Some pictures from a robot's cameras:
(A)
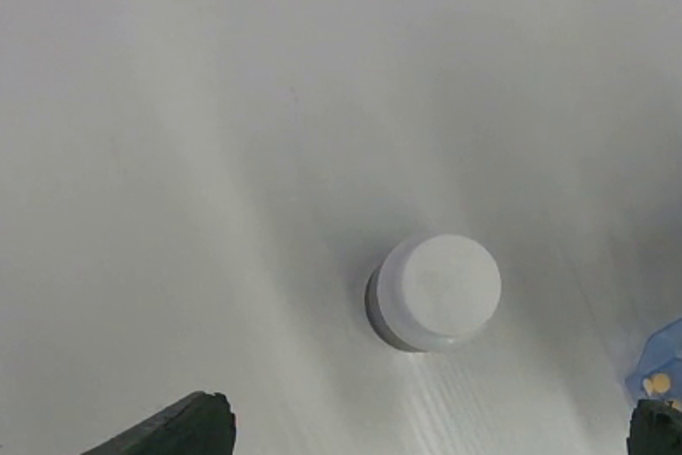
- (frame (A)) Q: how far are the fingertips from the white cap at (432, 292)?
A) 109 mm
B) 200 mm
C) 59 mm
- A)
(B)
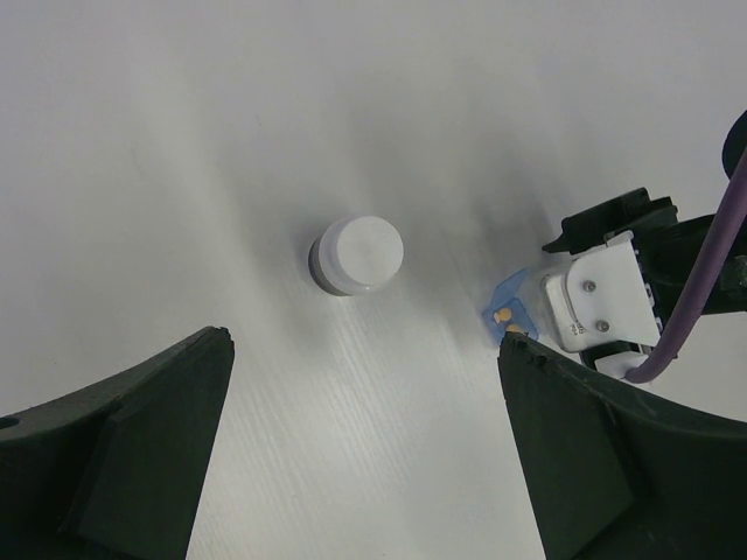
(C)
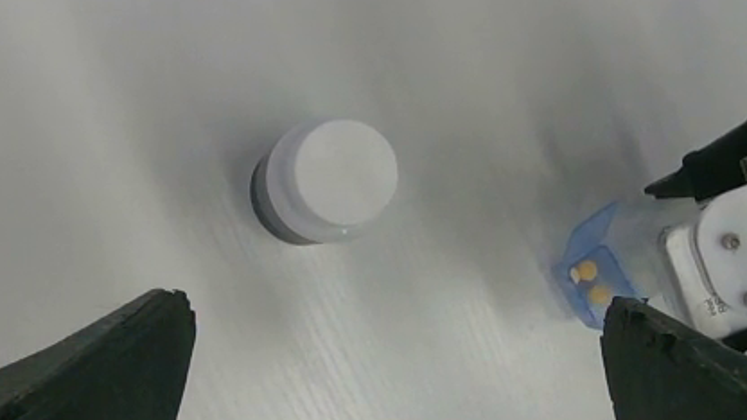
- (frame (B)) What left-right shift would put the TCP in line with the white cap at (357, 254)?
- 5 mm left
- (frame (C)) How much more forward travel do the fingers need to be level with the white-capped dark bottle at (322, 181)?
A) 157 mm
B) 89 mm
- B)
